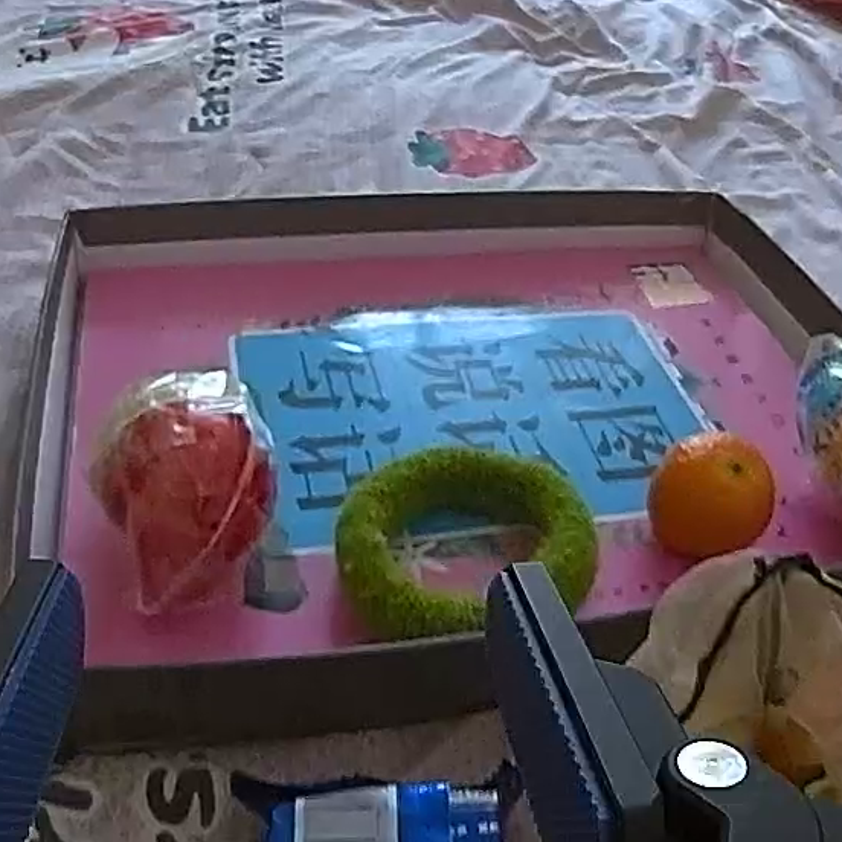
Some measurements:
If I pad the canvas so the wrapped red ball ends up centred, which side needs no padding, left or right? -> Right
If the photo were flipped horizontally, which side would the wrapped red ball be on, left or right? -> Right
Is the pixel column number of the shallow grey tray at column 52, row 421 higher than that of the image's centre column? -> No
